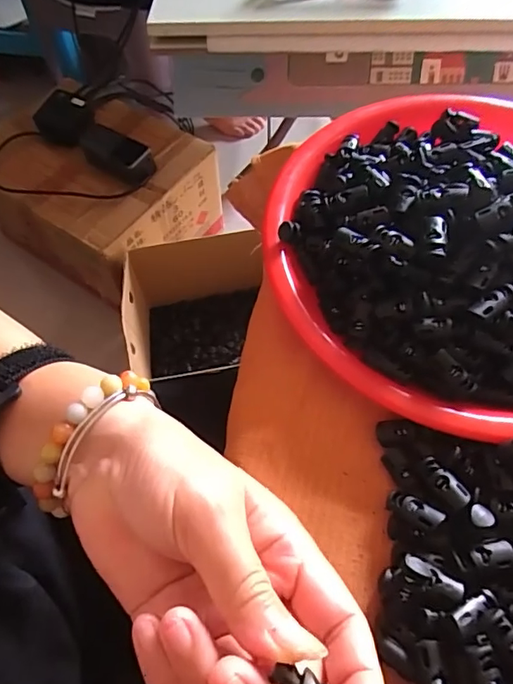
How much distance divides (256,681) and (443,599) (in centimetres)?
11.5

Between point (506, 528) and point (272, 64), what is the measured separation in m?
0.514

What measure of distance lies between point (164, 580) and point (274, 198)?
9.22 inches

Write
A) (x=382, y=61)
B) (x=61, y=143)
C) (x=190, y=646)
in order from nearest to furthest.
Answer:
(x=190, y=646), (x=382, y=61), (x=61, y=143)

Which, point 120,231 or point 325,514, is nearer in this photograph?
point 325,514

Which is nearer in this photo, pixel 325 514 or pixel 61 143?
pixel 325 514

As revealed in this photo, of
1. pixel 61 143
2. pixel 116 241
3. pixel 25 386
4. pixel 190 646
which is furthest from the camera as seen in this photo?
pixel 61 143

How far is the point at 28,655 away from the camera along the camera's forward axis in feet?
0.868

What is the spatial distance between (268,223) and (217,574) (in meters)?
0.215

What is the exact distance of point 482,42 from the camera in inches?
17.82

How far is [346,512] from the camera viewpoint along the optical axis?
0.866ft

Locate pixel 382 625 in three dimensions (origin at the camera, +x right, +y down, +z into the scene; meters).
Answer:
(0.057, 0.129, 0.236)

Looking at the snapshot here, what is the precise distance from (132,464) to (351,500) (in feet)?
0.422

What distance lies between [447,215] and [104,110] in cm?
77.3

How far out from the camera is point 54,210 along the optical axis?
2.481 ft

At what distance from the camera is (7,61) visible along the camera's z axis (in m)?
1.117

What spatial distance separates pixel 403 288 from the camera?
278 millimetres

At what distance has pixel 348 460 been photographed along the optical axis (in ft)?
0.908

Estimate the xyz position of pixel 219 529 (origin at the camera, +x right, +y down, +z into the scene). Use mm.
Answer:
(-13, 64, 172)

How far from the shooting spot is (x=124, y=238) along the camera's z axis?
2.412 ft

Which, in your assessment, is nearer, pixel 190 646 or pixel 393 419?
pixel 190 646

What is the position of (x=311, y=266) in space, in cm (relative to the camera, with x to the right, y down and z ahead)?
(3.5, -4.8, 31.3)

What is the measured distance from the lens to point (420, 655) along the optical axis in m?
0.220
